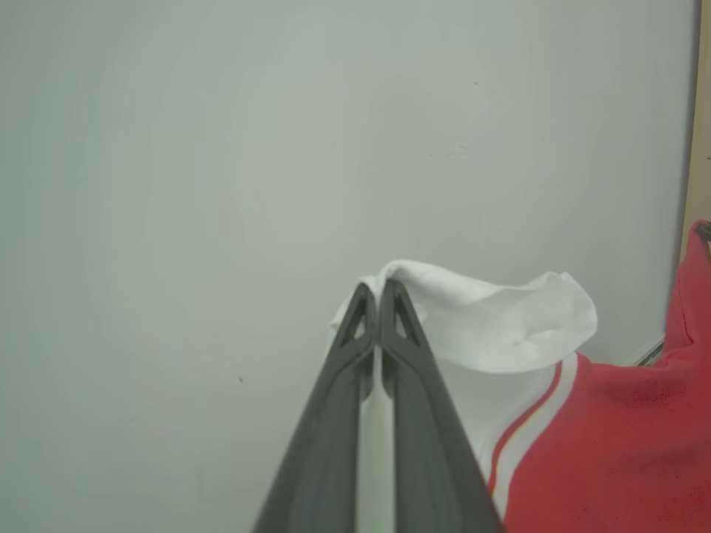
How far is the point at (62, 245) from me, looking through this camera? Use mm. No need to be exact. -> Approximately 392 millimetres
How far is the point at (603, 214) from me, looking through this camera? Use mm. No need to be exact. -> Approximately 799 millimetres
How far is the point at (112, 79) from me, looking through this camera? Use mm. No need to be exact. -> Approximately 404 millimetres
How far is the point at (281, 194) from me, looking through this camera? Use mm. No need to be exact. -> Approximately 508 millimetres
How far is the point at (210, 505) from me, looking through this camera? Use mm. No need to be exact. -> Approximately 484 millimetres
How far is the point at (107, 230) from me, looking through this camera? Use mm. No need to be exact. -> Approximately 411 millimetres
